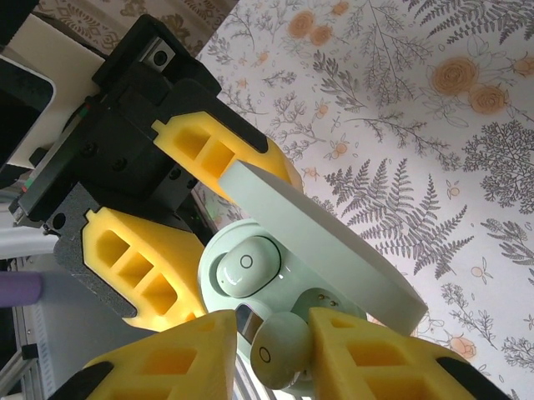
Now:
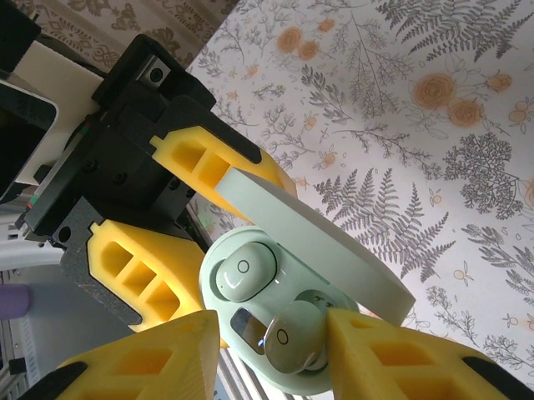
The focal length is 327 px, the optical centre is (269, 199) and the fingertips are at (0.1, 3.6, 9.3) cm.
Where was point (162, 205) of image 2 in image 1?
[161, 195]
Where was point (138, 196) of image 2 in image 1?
[137, 184]
